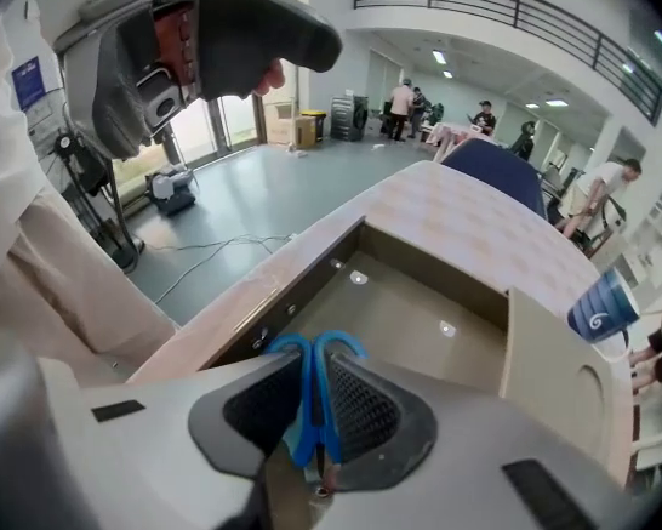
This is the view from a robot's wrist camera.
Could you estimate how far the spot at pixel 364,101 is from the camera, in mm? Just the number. 2780
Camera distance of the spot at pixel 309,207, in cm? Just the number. 159.4
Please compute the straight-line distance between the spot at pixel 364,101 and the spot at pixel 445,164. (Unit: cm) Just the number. 362.7
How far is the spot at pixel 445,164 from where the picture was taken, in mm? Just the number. 479
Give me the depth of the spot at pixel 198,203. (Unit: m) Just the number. 1.575
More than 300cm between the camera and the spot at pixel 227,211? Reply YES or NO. NO
